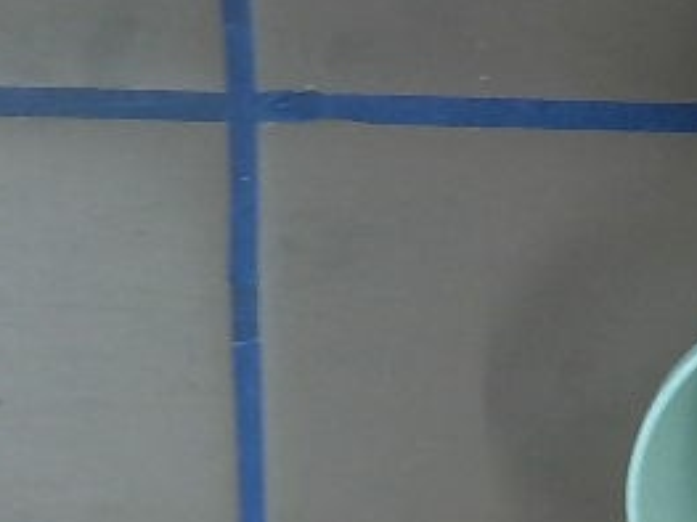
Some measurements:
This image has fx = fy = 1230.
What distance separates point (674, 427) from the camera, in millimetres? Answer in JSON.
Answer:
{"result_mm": 417}
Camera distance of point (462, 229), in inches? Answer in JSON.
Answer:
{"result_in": 17.1}
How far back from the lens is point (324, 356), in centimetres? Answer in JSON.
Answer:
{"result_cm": 45.0}
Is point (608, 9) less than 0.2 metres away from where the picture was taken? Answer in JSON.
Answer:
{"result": false}
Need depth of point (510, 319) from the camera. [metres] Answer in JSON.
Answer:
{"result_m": 0.439}
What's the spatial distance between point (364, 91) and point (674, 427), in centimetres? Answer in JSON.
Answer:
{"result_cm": 15.8}
